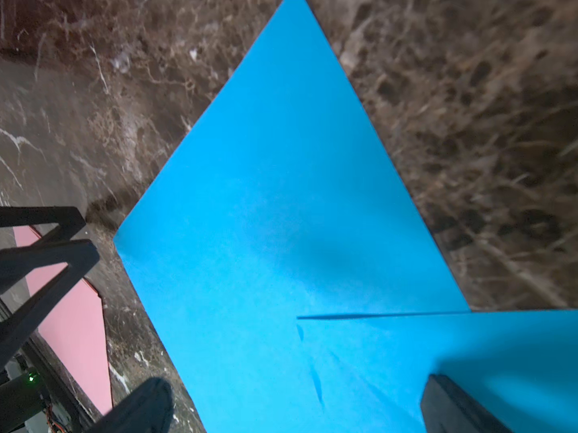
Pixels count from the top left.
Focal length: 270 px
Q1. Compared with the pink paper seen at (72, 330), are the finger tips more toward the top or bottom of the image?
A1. bottom

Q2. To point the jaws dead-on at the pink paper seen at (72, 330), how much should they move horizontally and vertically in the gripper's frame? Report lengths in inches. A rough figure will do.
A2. 10 to the left and 5 down

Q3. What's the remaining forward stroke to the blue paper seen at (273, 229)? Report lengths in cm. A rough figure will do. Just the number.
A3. 4

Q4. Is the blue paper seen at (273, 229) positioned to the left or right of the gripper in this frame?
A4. left

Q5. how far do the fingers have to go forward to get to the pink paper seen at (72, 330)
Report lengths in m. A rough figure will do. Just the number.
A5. 0.16

